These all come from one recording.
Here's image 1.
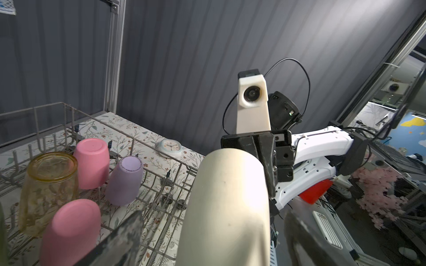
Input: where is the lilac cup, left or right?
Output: left
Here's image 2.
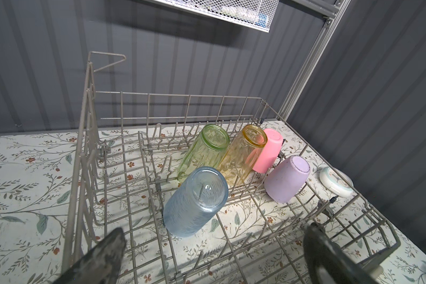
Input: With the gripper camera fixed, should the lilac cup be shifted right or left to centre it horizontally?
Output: left
